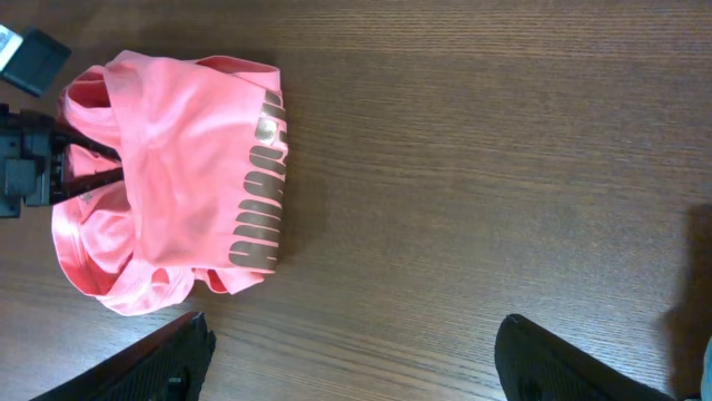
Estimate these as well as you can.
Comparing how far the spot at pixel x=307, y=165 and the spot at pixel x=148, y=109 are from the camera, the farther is the spot at pixel x=307, y=165.
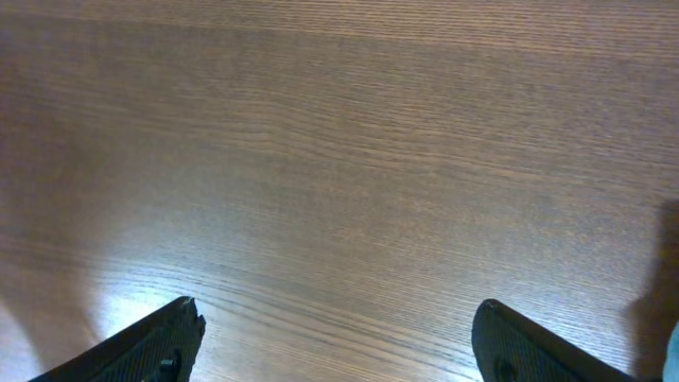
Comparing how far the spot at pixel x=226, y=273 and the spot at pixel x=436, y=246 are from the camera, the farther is the spot at pixel x=226, y=273.
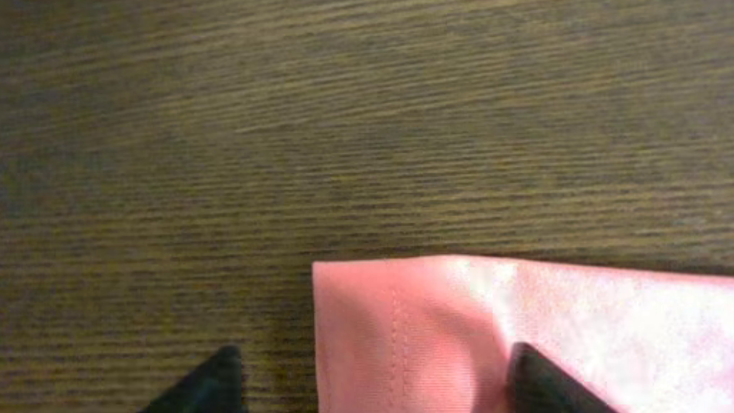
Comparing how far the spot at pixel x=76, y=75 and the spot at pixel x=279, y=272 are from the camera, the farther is the spot at pixel x=76, y=75.
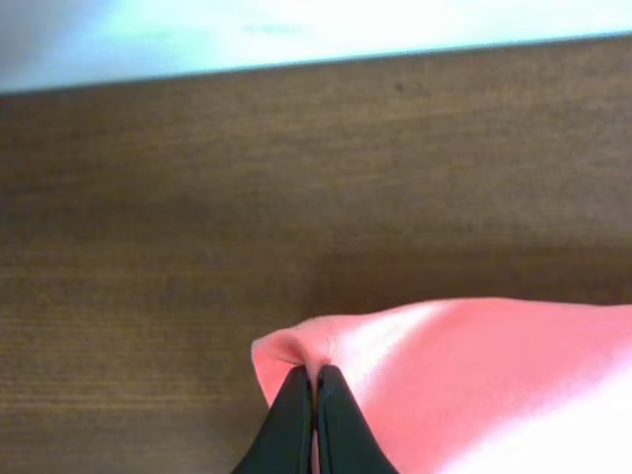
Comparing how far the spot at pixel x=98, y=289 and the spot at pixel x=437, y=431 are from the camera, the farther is the spot at pixel x=98, y=289.
